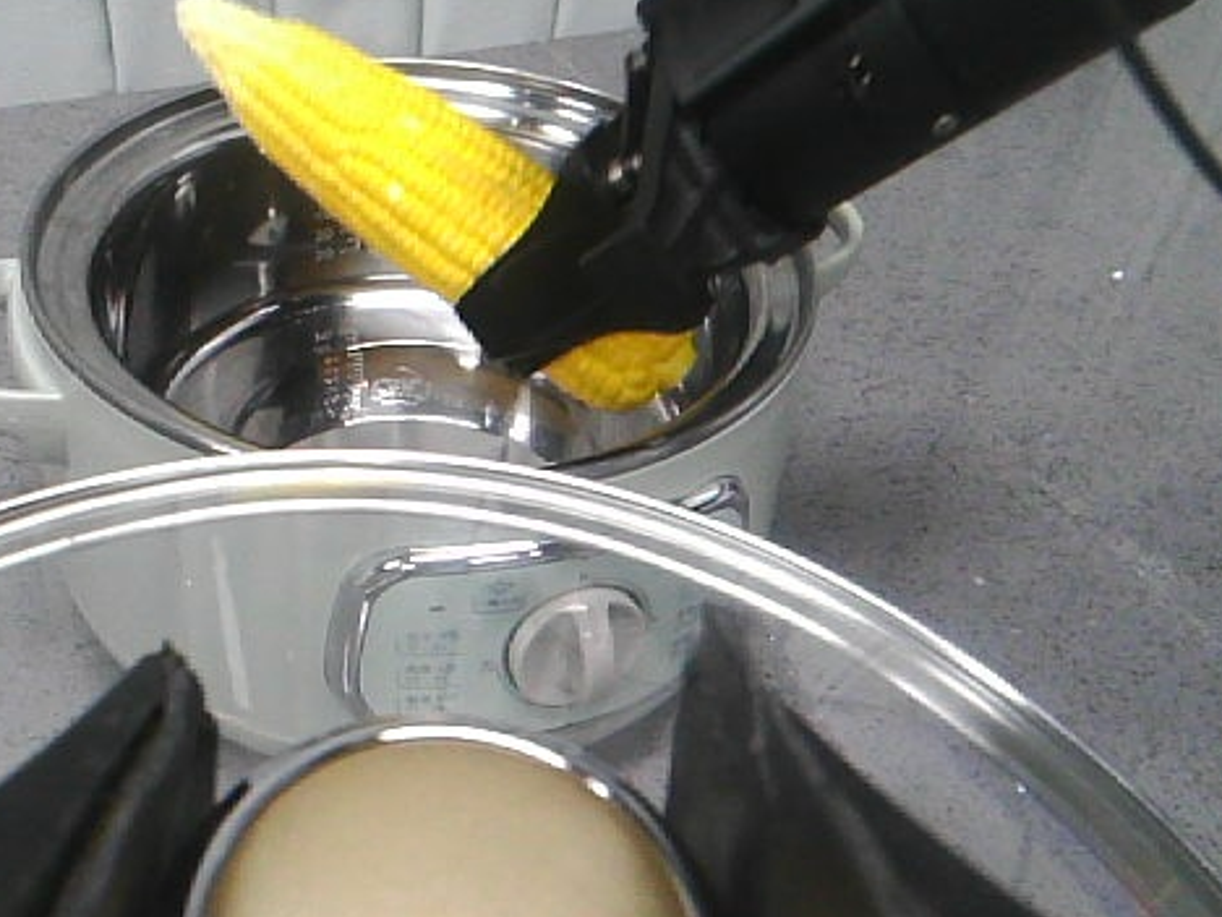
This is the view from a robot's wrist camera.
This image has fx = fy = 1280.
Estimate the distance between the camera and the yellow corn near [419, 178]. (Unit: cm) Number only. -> 35.2
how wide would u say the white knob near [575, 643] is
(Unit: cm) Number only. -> 3.5
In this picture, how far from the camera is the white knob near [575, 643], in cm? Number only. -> 33.1
